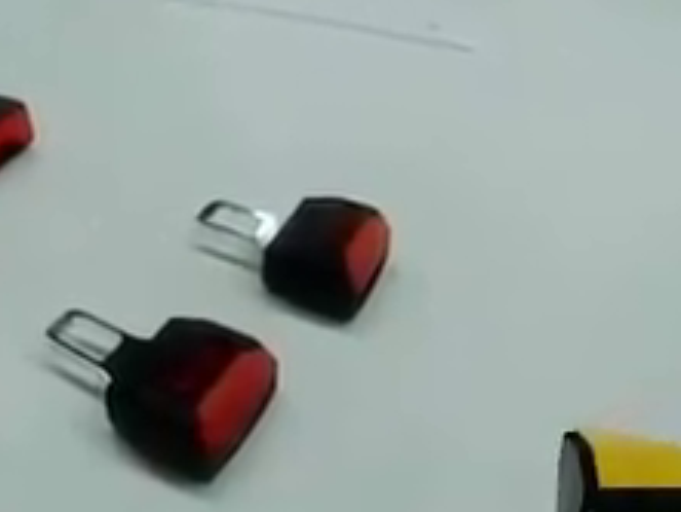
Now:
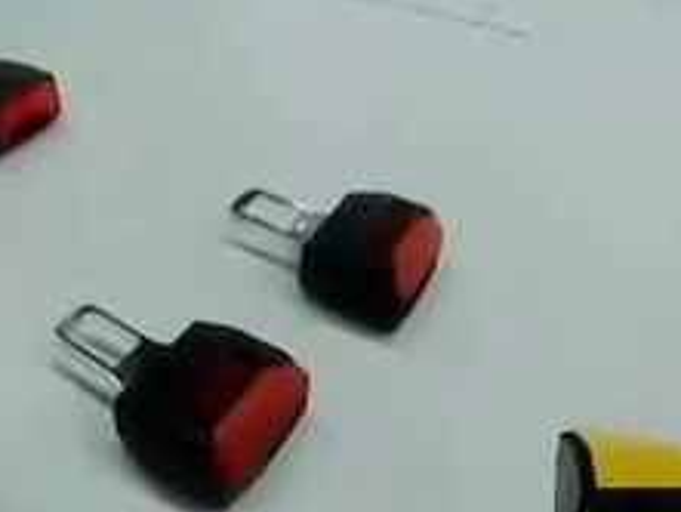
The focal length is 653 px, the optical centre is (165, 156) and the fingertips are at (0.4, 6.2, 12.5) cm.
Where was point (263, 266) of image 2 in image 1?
[229, 268]
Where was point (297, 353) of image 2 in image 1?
[266, 340]
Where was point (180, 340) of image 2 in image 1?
[159, 335]
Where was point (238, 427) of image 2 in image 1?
[218, 407]
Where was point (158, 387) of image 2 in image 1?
[143, 376]
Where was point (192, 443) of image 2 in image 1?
[179, 422]
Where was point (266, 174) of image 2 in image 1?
[228, 186]
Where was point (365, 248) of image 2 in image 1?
[320, 247]
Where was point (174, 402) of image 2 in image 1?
[159, 387]
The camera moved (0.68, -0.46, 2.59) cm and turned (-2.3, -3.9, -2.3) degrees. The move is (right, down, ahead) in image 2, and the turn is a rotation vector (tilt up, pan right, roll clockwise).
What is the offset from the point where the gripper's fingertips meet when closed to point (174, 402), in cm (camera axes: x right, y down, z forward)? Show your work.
Match in image 1: (159, 387)
Lens distortion: small
Without the rotation = (159, 387) rotated by (2.3, 3.9, 2.3) degrees = (195, 359)
Shift in y = 359 − 402 = -43 px
Pixels from centre = 359 − 156 = 203 px
Depth = (focal length × move down − pixels from centre × move ahead) / shift = (653 × (-0.46) − 203 × 2.59) / (-43) = (-300.38 − 525.77) / (-43) = -826.15 / (-43) = 19.2 cm
Right of the camera ≈ 0.3 cm
Down from the camera ≈ 7.6 cm
From the fingertips = (right, down, depth) − fingertips = (0.3, 7.6, 19.2) − (0.4, 6.2, 12.5) = (-0.1, 1.4, 6.7) cm
Between the fingers? no
